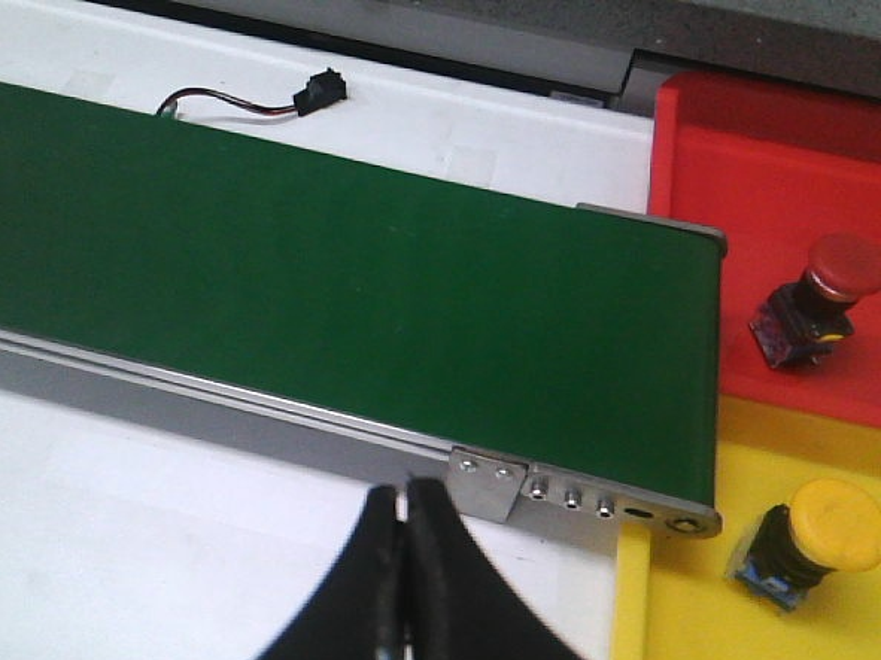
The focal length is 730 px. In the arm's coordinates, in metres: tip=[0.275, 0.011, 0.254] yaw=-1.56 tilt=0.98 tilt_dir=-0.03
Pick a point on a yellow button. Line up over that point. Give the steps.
Yellow button: at (837, 517)
Spot straight below the gripper: below the image
Gap right in the image ~ 0.178 m
Gap up in the image ~ 0.071 m
Image right, in the arm's axes = (cos(yaw), sin(yaw)) = (cos(-1.56), sin(-1.56)) = (0.011, -1.000)
Image up, in the arm's axes = (-sin(yaw), cos(yaw)) = (1.000, 0.011)
Move = gap right * image right + gap up * image up = 0.178 * (0.011, -1.000) + 0.071 * (1.000, 0.011) = (0.073, -0.177) m
Target = tip + move = (0.275, 0.011) + (0.073, -0.177) = (0.348, -0.166) m
Distance to move = sqrt(0.073**2 + (-0.177)**2) = 0.191 m
Lined up before the move (within 0.02 m)? 0.191 >= 0.02, so no
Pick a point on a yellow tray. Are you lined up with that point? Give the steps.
Yellow tray: at (699, 647)
Spot straight below the gripper: below the image
Gap right in the image ~ 0.142 m
Gap up in the image ~ 0.038 m
Image right, in the arm's axes = (cos(yaw), sin(yaw)) = (cos(-1.56), sin(-1.56)) = (0.011, -1.000)
Image up, in the arm's axes = (-sin(yaw), cos(yaw)) = (1.000, 0.011)
Move = gap right * image right + gap up * image up = 0.142 * (0.011, -1.000) + 0.038 * (1.000, 0.011) = (0.040, -0.142) m
Target = tip + move = (0.275, 0.011) + (0.040, -0.142) = (0.315, -0.131) m
Distance to move = sqrt(0.040**2 + (-0.142)**2) = 0.148 m
Lined up (within 0.02 m)? 0.148 >= 0.02, so no
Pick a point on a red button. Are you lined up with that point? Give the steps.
Red button: at (842, 259)
Spot straight below the gripper: below the image
Gap right in the image ~ 0.221 m
Gap up in the image ~ 0.199 m
Image right, in the arm's axes = (cos(yaw), sin(yaw)) = (cos(-1.56), sin(-1.56)) = (0.011, -1.000)
Image up, in the arm's axes = (-sin(yaw), cos(yaw)) = (1.000, 0.011)
Move = gap right * image right + gap up * image up = 0.221 * (0.011, -1.000) + 0.199 * (1.000, 0.011) = (0.201, -0.219) m
Target = tip + move = (0.275, 0.011) + (0.201, -0.219) = (0.476, -0.208) m
Distance to move = sqrt(0.201**2 + (-0.219)**2) = 0.297 m
Lined up (within 0.02 m)? 0.297 >= 0.02, so no
